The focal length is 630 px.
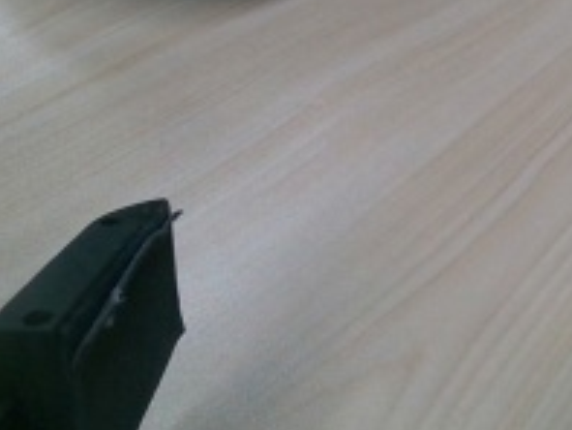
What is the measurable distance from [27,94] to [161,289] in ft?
0.376

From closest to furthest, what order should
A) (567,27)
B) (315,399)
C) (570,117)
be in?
(315,399) → (570,117) → (567,27)

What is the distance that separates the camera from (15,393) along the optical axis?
69mm

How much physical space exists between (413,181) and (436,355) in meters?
0.055

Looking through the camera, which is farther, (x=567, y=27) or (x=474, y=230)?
(x=567, y=27)

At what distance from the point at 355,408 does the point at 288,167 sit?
71 mm

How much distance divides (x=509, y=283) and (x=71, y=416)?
140 mm

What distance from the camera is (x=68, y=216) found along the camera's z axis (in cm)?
16.7

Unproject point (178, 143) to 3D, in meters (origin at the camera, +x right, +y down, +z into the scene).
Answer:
(-0.030, -0.021, 0.184)

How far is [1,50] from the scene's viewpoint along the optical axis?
0.189 meters

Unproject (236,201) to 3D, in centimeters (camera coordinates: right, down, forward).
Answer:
(-1.3, -0.4, 17.7)

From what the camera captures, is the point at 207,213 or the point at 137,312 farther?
the point at 207,213

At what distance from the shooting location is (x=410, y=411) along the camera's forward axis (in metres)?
0.155

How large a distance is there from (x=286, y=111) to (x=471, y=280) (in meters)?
0.076

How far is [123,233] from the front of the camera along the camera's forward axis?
0.087 meters

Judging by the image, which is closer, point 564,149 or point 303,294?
point 303,294

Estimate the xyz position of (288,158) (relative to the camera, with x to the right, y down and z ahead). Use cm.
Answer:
(0.1, -1.7, 18.8)

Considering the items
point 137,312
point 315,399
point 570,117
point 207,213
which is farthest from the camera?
point 570,117

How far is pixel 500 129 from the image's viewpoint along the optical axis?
21.0 cm

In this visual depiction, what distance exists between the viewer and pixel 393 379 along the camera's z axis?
15.8cm

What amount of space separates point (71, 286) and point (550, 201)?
6.46 inches

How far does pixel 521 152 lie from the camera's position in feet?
0.674

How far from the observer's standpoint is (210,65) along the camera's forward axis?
0.201 meters
